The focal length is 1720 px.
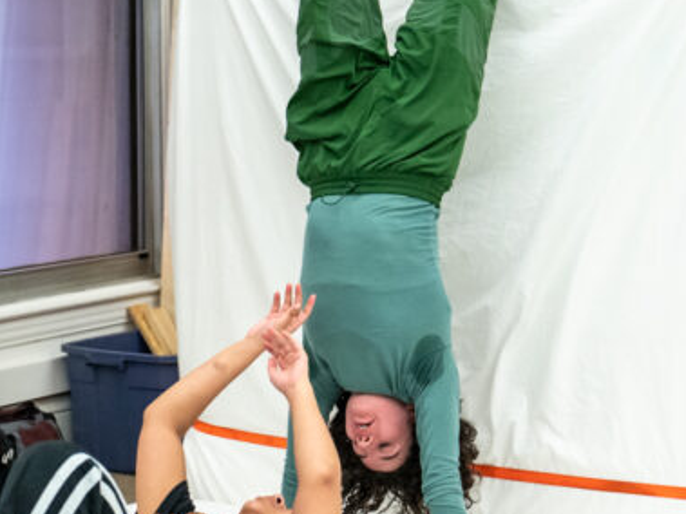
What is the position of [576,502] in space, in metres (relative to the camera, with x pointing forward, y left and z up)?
(3.28, -0.44, -0.46)

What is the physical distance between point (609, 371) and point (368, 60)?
732 millimetres

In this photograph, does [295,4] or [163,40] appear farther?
[163,40]

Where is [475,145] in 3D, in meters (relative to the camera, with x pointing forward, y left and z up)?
(3.34, -0.25, 0.21)

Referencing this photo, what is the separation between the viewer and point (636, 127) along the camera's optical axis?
3208 millimetres

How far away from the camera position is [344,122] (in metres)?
3.27

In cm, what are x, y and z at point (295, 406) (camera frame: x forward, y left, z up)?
(255, 7, -22)

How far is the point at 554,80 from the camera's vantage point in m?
3.26

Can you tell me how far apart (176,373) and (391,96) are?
1.78 metres

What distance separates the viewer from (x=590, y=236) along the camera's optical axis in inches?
128

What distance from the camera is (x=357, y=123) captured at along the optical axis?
325cm

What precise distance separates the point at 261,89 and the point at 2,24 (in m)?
1.73

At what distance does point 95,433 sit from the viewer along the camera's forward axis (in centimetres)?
501

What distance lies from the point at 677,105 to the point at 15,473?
1508 mm

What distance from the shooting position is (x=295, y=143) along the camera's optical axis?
3.38 metres

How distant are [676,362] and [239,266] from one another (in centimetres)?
99

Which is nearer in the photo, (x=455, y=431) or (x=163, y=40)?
(x=455, y=431)

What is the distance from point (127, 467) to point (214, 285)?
1370mm

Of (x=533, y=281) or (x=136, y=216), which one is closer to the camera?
(x=533, y=281)

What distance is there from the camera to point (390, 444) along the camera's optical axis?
10.0 feet

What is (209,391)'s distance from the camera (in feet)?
9.35
